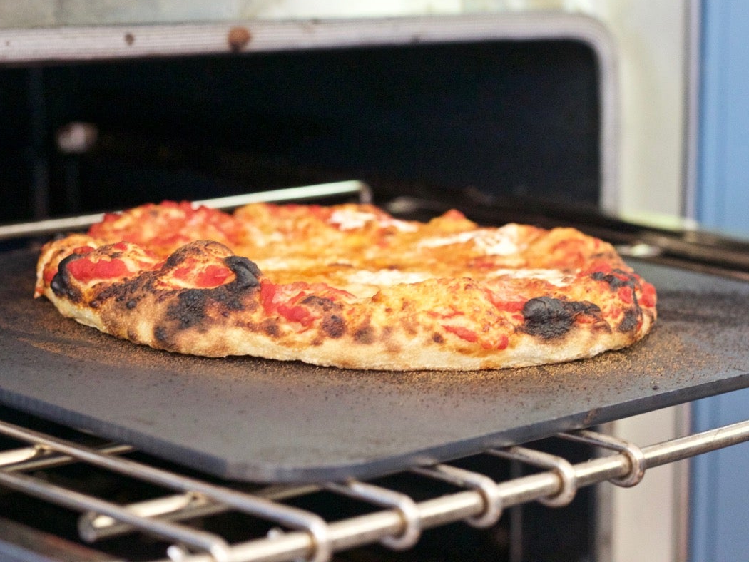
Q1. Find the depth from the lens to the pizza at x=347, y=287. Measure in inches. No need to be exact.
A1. ~32 inches

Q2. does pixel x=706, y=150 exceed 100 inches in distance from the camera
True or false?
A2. false

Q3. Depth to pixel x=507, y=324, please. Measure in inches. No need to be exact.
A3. ~30 inches

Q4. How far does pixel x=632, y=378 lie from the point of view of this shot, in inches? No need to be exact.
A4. ~29 inches

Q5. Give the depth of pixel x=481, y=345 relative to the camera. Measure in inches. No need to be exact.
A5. ~29 inches

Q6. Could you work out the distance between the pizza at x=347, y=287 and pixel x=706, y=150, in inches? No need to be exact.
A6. ~17 inches

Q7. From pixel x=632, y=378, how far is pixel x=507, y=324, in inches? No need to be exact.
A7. ~2 inches

